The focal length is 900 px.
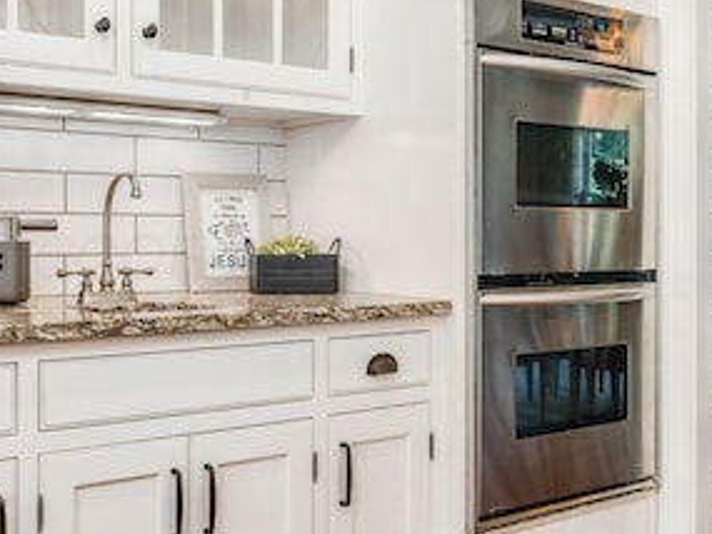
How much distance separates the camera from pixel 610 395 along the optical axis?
8.66 feet

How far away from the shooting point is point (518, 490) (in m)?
2.39

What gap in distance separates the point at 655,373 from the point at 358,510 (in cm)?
106

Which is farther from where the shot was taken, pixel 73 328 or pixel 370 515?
pixel 370 515

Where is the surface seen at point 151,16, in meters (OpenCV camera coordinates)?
(-0.48, -0.59, 2.06)

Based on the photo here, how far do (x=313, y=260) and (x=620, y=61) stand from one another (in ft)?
3.30

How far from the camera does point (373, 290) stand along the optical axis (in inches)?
96.5

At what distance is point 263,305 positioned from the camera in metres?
2.03

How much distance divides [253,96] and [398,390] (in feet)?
2.65

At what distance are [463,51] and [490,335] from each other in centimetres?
69

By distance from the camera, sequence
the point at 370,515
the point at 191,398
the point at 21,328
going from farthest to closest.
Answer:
the point at 370,515 → the point at 191,398 → the point at 21,328

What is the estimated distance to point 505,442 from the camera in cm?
236

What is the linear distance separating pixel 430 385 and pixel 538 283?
0.40 meters

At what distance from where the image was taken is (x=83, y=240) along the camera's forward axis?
2300mm

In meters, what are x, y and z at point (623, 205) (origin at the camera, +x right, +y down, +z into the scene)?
(0.71, -0.17, 2.65)

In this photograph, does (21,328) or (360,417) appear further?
(360,417)

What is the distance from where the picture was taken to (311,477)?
6.67 feet

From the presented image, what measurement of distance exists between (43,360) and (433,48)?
1.22 m

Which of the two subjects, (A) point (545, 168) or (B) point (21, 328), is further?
(A) point (545, 168)

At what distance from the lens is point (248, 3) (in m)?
2.29

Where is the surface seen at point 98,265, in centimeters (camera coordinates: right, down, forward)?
(-68, 0, 232)

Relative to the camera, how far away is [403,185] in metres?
2.35

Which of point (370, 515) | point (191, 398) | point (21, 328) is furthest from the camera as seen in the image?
point (370, 515)
